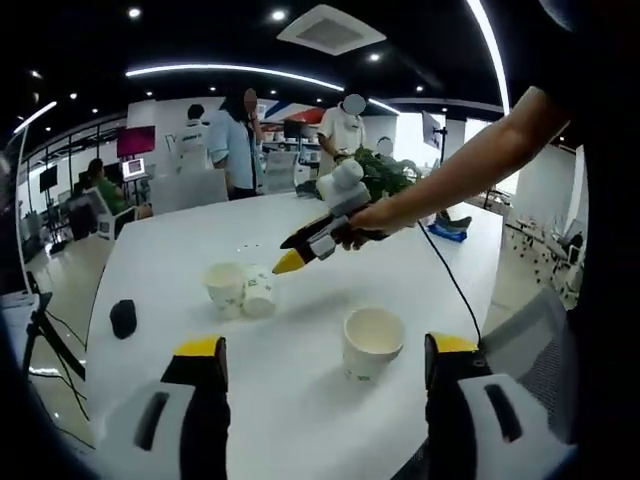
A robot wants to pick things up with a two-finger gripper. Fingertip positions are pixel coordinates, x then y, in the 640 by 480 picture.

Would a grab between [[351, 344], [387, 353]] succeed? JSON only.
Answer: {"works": false, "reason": "too_narrow"}

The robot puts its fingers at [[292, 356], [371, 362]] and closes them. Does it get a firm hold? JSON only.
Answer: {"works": false, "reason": "finger_hits_object"}

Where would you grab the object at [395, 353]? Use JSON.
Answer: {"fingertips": [[335, 339], [401, 359]]}

